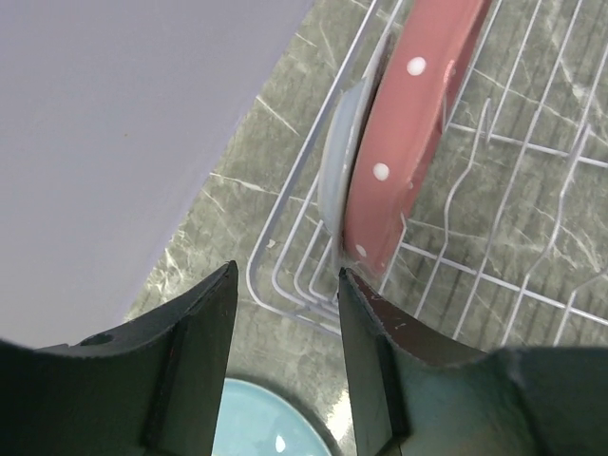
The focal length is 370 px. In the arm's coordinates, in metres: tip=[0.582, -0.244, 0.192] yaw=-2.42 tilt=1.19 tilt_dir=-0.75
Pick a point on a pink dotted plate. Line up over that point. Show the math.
Pink dotted plate: pixel (435, 45)
Going straight down, the gripper lands at: (345, 311)
Offset right in the picture ≈ 0.060 m
Offset up in the picture ≈ 0.075 m
Picture right, in the arm's axes = (cos(yaw), sin(yaw)) = (cos(-2.42), sin(-2.42)) = (-0.751, -0.661)
Picture up, in the arm's axes = (-sin(yaw), cos(yaw)) = (0.661, -0.751)
Move = offset right × picture right + offset up × picture up = 0.060 × (-0.751, -0.661) + 0.075 × (0.661, -0.751) = (0.005, -0.096) m
Target = tip + move = (0.582, -0.244) + (0.005, -0.096) = (0.587, -0.340) m
Length of the move = √(0.005² + (-0.096)²) = 0.096 m
Lined up before moving (within 0.02 m)? 0.096 ≥ 0.02, so no
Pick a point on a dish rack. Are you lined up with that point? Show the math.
Dish rack: pixel (499, 263)
Going straight down, the gripper lands at: (345, 311)
Offset right in the picture ≈ 0.120 m
Offset up in the picture ≈ 0.035 m
Picture right, in the arm's axes = (cos(yaw), sin(yaw)) = (cos(-2.42), sin(-2.42)) = (-0.751, -0.661)
Picture up, in the arm's axes = (-sin(yaw), cos(yaw)) = (0.661, -0.751)
Move = offset right × picture right + offset up × picture up = 0.120 × (-0.751, -0.661) + 0.035 × (0.661, -0.751) = (-0.067, -0.106) m
Target = tip + move = (0.582, -0.244) + (-0.067, -0.106) = (0.515, -0.350) m
Length of the move = √((-0.067)² + (-0.106)²) = 0.125 m
Lined up (within 0.02 m)? 0.125 ≥ 0.02, so no
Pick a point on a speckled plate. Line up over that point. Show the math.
Speckled plate: pixel (258, 423)
Going straight down, the gripper lands at: (345, 311)
Offset right in the picture ≈ -0.070 m
Offset up in the picture ≈ -0.087 m
Picture right, in the arm's axes = (cos(yaw), sin(yaw)) = (cos(-2.42), sin(-2.42)) = (-0.751, -0.661)
Picture up, in the arm's axes = (-sin(yaw), cos(yaw)) = (0.661, -0.751)
Move = offset right × picture right + offset up × picture up = -0.070 × (-0.751, -0.661) + (-0.087) × (0.661, -0.751) = (-0.005, 0.112) m
Target = tip + move = (0.582, -0.244) + (-0.005, 0.112) = (0.577, -0.132) m
Length of the move = √((-0.005)² + 0.112²) = 0.112 m
Lined up before moving (within 0.02 m)? 0.112 ≥ 0.02, so no
